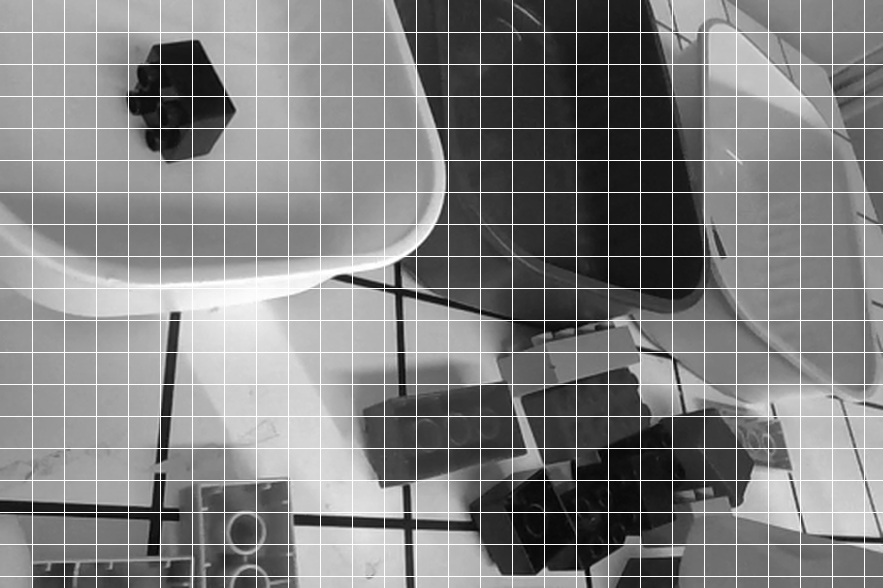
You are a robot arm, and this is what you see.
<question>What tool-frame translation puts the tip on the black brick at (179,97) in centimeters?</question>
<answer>left 6.0 cm, up 3.5 cm, forward 17.0 cm</answer>
